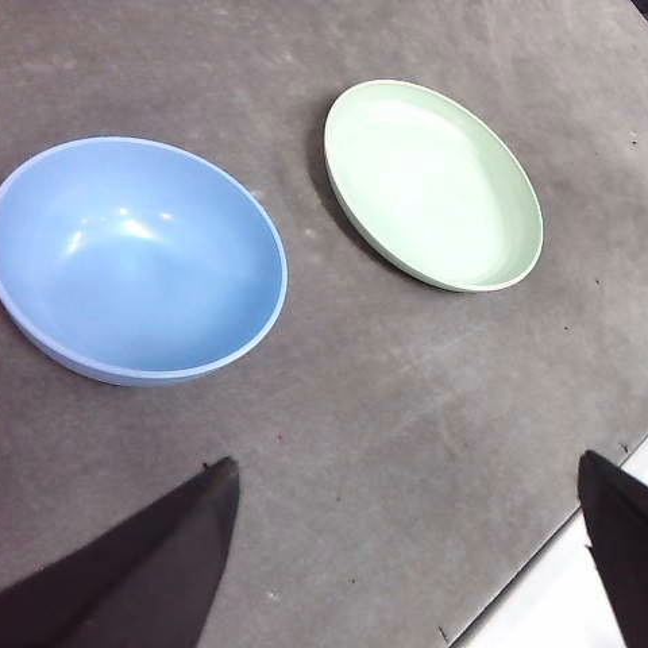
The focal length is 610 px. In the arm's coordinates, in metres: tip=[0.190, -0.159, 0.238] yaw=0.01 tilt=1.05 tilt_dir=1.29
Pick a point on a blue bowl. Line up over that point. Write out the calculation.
Blue bowl: pixel (135, 262)
Where the gripper would land: (204, 639)
Error right in the picture: about -0.076 m
Error up in the picture: about 0.179 m
Picture right, in the arm's axes = (cos(yaw), sin(yaw)) = (cos(0.01), sin(0.01)) = (1.000, 0.010)
Picture up, in the arm's axes = (-sin(yaw), cos(yaw)) = (-0.010, 1.000)
Move = error right * picture right + error up * picture up = -0.076 * (1.000, 0.010) + 0.179 * (-0.010, 1.000) = (-0.078, 0.178) m
New position = tip + move = (0.190, -0.159) + (-0.078, 0.178) = (0.112, 0.019) m
Length of the move = sqrt((-0.078)^2 + 0.178^2) = 0.194 m
Already lined up (within 0.02 m)? 0.194 >= 0.02, so no
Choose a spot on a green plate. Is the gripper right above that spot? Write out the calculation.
Green plate: pixel (429, 185)
Where the gripper would land: (204, 639)
Error right in the picture: about 0.114 m
Error up in the picture: about 0.342 m
Picture right, in the arm's axes = (cos(yaw), sin(yaw)) = (cos(0.01), sin(0.01)) = (1.000, 0.010)
Picture up, in the arm's axes = (-sin(yaw), cos(yaw)) = (-0.010, 1.000)
Move = error right * picture right + error up * picture up = 0.114 * (1.000, 0.010) + 0.342 * (-0.010, 1.000) = (0.111, 0.343) m
New position = tip + move = (0.190, -0.159) + (0.111, 0.343) = (0.301, 0.184) m
Length of the move = sqrt(0.111^2 + 0.343^2) = 0.361 m
Lined up (within 0.02 m)? 0.361 >= 0.02, so no
